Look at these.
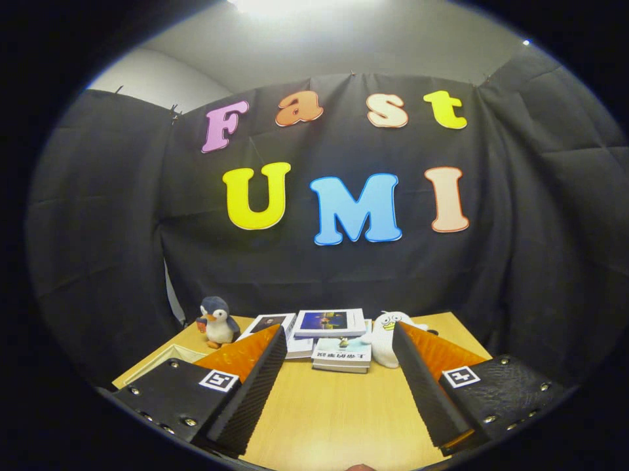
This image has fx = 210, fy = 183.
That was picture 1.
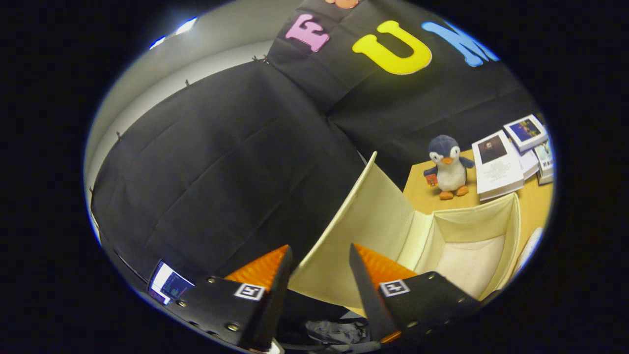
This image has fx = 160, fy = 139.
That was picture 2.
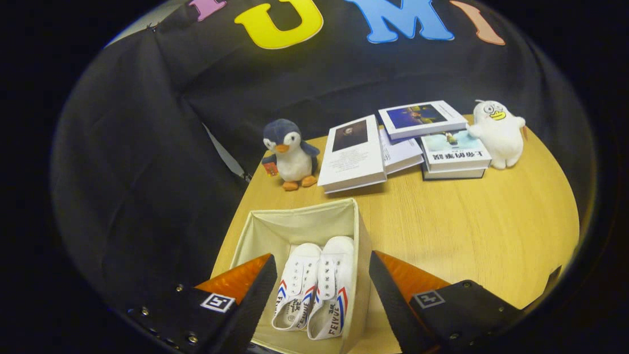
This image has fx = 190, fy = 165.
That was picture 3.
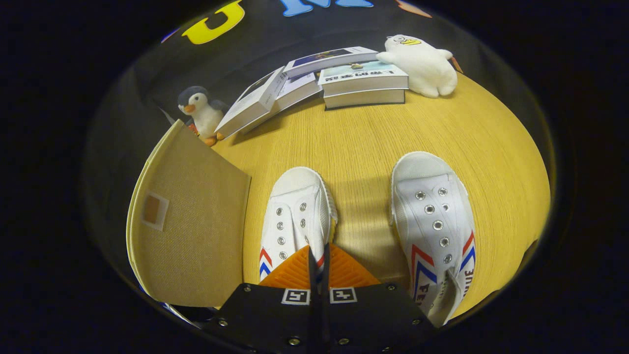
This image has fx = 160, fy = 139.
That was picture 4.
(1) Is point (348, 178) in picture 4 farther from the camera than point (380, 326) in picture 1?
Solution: No.
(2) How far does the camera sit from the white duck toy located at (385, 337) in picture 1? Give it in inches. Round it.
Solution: 20
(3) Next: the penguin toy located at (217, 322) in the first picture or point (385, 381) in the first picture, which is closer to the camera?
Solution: point (385, 381) in the first picture
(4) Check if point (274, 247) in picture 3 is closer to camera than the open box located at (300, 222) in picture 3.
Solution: No.
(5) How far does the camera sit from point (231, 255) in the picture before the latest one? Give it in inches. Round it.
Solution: 20
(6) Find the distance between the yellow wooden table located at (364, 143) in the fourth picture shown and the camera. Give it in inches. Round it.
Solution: 9
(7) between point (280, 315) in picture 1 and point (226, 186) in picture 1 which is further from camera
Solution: point (226, 186) in picture 1
